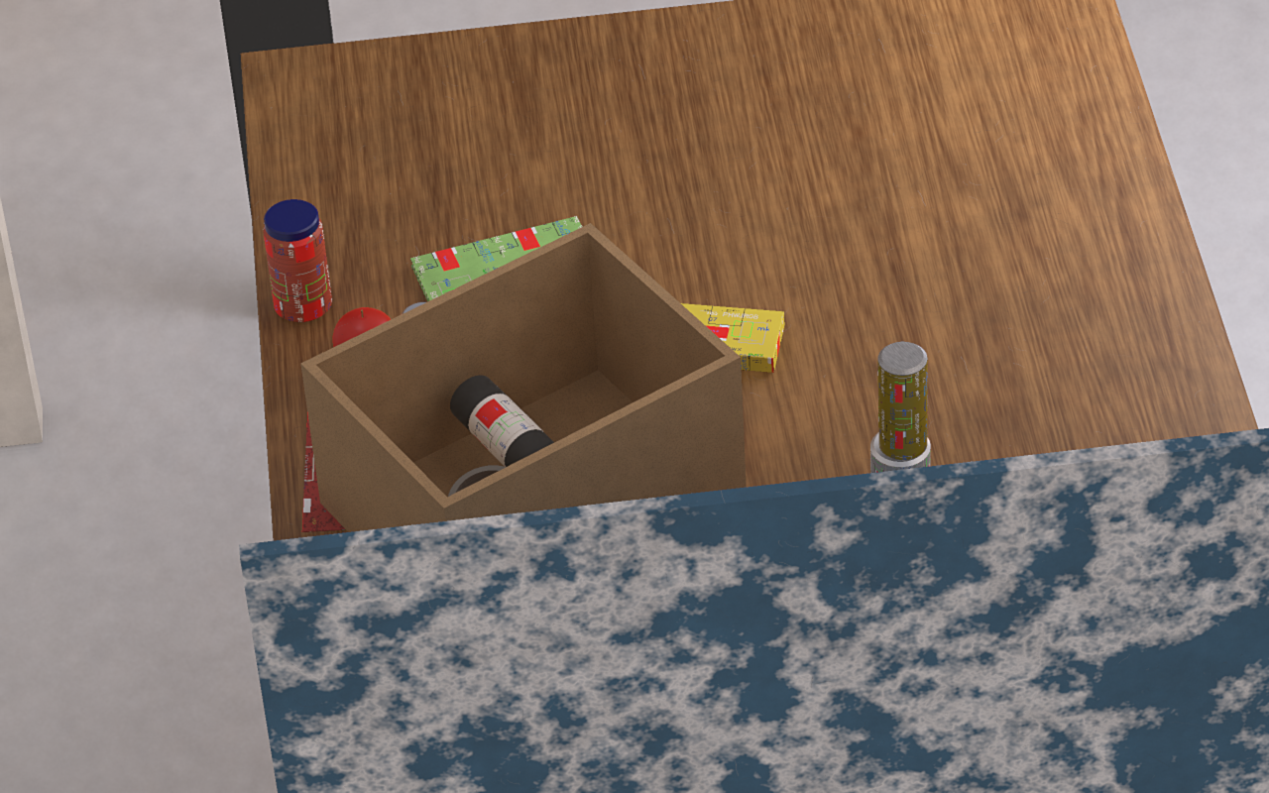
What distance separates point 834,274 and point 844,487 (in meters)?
0.90

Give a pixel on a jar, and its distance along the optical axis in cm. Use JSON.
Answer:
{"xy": [296, 261], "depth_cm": 495.3}

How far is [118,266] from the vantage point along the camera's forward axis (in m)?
6.54

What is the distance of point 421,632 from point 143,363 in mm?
2210

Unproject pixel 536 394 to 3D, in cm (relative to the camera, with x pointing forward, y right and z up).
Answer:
(488.7, -11.7, 0.3)

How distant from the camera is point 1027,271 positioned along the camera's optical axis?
5031 mm

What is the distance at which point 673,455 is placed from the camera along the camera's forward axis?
4.63 m

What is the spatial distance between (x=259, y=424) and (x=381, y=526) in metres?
1.63

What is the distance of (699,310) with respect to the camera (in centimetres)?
497.0

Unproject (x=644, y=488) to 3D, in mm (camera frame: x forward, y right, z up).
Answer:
(4635, 12, -104)

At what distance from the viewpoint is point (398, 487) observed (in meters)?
4.54

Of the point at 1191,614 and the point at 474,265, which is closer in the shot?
the point at 1191,614

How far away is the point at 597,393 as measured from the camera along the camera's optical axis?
4.90 metres

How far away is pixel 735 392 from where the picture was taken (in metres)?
4.64

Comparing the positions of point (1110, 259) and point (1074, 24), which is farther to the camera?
point (1074, 24)

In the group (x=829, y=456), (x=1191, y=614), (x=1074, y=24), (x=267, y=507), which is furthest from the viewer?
(x=267, y=507)

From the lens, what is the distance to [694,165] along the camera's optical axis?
521.6cm

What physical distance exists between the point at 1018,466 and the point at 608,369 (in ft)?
2.75
